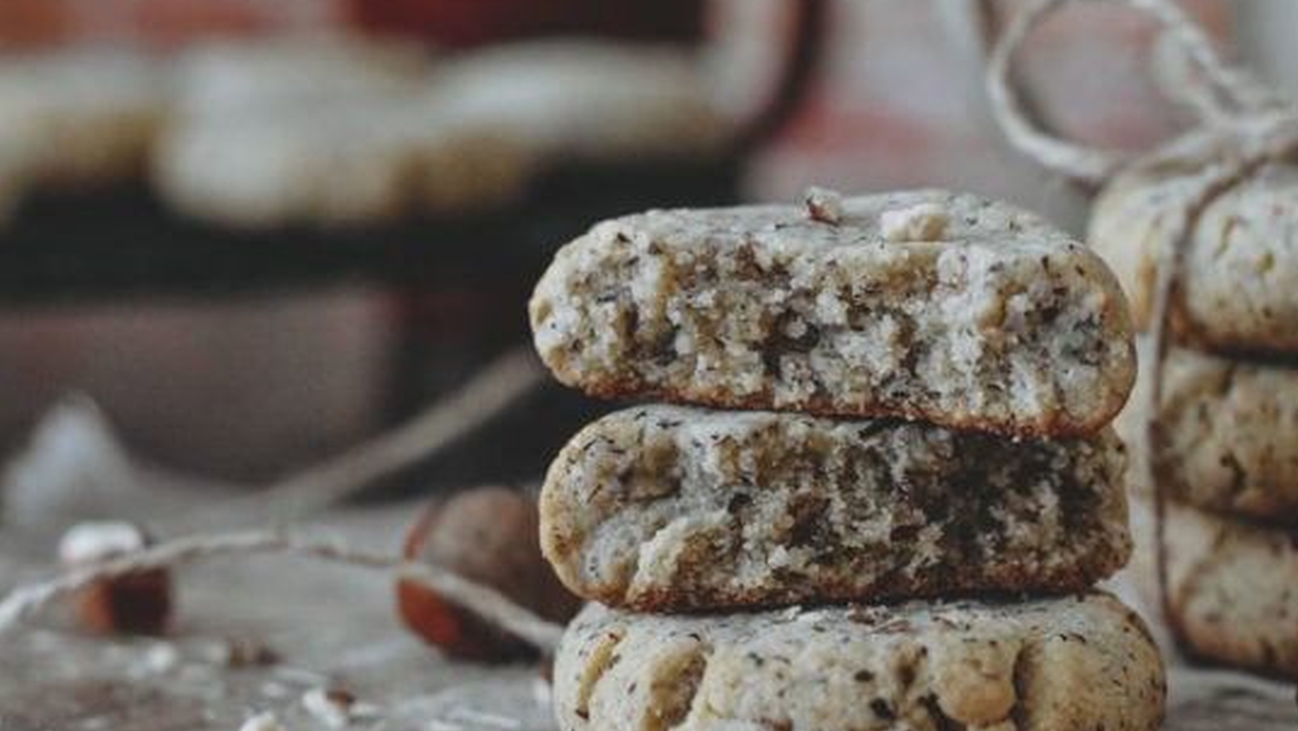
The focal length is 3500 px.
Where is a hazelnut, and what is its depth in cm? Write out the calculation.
Location: (485, 560)
Edge pixels: (466, 659), (497, 487)
Size in pixels = √((497 − 466)² + (659 − 487)²) = 175 px
Physical size ≈ 2.1 cm
Depth = focal length × physical size / size in pixels = 3500 × 2.1 / 175 = 42.0 cm
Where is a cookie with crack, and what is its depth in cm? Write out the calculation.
Location: (863, 705)
Edge pixels: (558, 705), (1163, 700)
Size in pixels = √((1163 − 558)² + (705 − 700)²) = 605 px
Physical size ≈ 5.9 cm
Depth = focal length × physical size / size in pixels = 3500 × 5.9 / 605 = 34.1 cm
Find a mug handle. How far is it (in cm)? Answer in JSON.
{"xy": [805, 3], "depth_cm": 70.0}
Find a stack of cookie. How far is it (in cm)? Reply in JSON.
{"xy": [843, 507], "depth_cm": 34.9}
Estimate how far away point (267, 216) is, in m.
0.679
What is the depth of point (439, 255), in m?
0.676
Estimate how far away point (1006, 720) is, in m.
0.342
